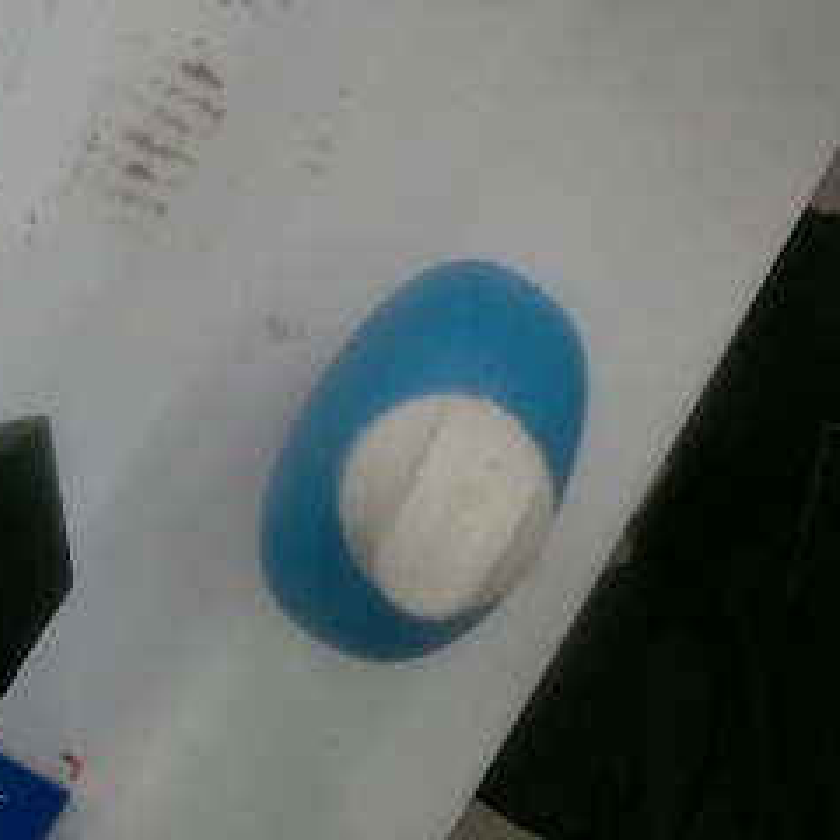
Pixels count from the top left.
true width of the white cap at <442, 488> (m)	0.03
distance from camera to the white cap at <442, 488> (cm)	11
